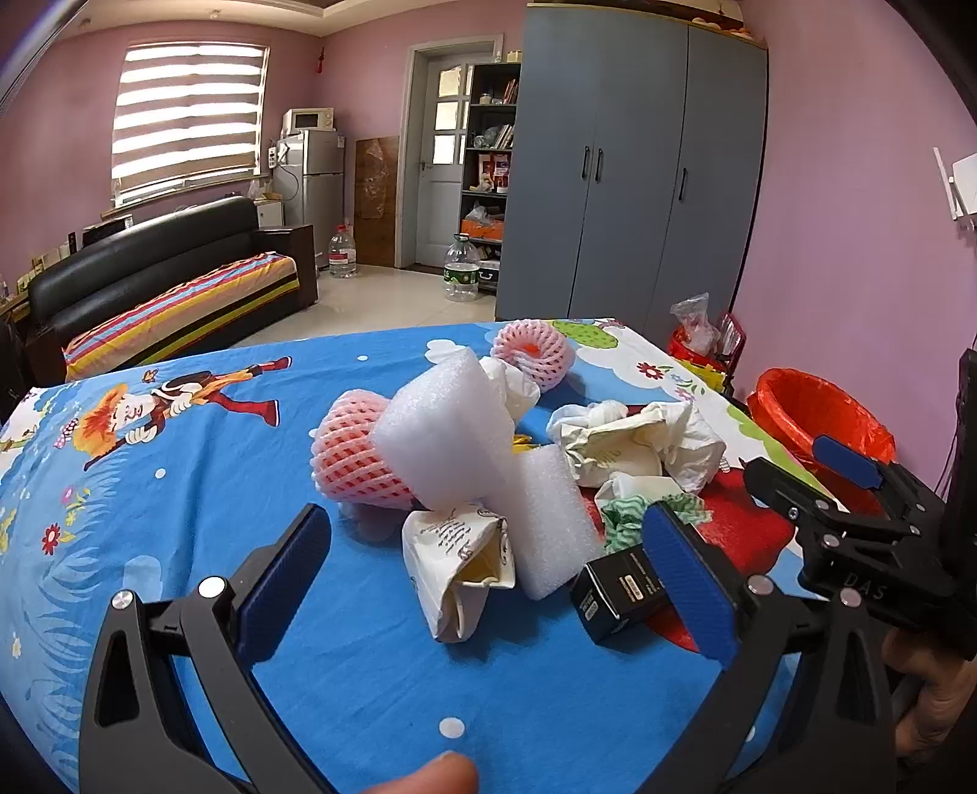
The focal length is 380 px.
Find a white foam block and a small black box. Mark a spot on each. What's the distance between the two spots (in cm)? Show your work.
White foam block: pixel (443, 433), depth ≈ 17.5 cm
Small black box: pixel (615, 591), depth ≈ 17.1 cm
Offset in the image plane ≈ 12.2 cm
Depth offset = 17.5 - 17.1 = 0.4 cm
Distance = √(offset in the image plane² + depth offset²) = √(12.2² + 0.4²) = 12.2 cm
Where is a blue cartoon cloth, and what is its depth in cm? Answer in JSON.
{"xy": [548, 712], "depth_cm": 14.4}
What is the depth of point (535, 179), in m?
1.584
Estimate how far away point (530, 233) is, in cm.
173.3
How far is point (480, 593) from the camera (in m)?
0.174
